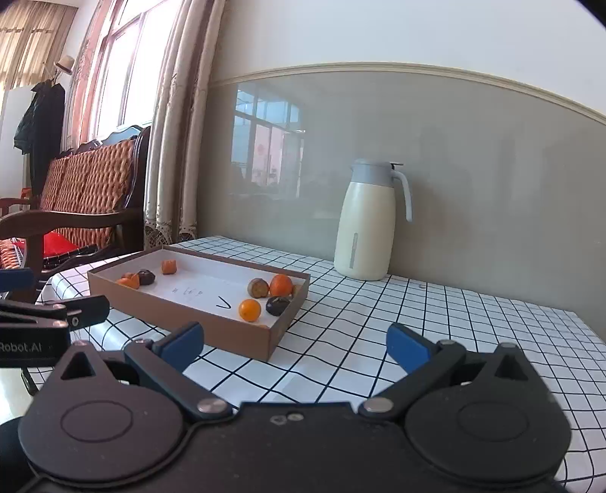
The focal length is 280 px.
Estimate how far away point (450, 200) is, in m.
0.63
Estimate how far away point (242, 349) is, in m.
0.32
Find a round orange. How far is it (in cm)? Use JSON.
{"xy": [249, 308], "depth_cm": 40.0}
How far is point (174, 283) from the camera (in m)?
0.50
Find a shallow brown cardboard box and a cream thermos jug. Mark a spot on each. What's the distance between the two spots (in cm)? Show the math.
Shallow brown cardboard box: at (234, 336), depth ≈ 32.1 cm
Cream thermos jug: at (367, 223), depth ≈ 61.5 cm
Gap in the image plane ≈ 28.6 cm
Depth gap = 61.5 − 32.1 = 29.4 cm
Total distance = √(gap in the image plane² + depth gap²) = √(28.6² + 29.4²) = 41.0 cm
